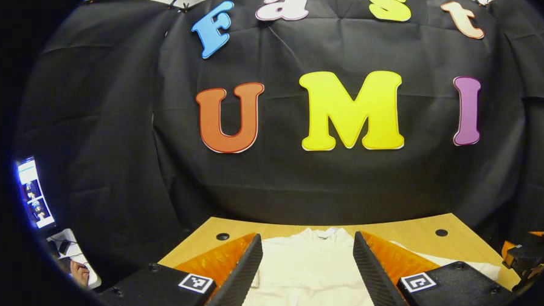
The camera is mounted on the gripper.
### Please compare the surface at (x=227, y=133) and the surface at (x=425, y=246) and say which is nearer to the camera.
The surface at (x=425, y=246)

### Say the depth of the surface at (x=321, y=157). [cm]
63.2 centimetres

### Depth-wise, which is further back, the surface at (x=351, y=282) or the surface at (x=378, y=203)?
The surface at (x=378, y=203)

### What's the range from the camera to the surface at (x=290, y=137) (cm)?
66.2 centimetres

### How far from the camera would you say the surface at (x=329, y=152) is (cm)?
62.0 centimetres

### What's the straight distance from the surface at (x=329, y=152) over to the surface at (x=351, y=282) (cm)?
45.6 centimetres

